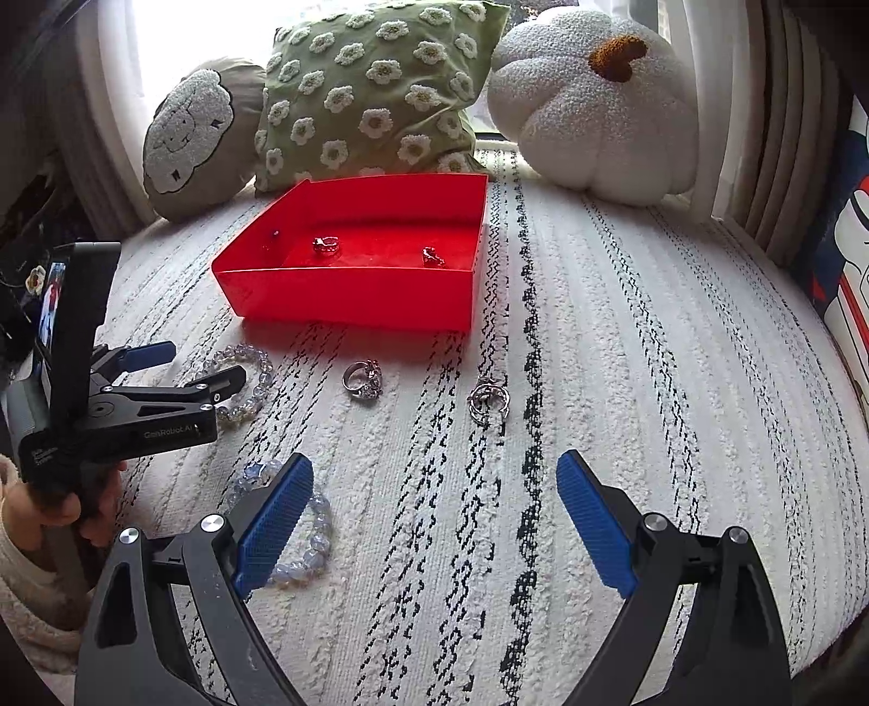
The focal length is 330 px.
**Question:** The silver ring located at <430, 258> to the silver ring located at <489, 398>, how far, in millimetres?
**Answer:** Approximately 135mm

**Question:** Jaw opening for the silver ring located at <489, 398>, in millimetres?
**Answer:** Approximately 26mm

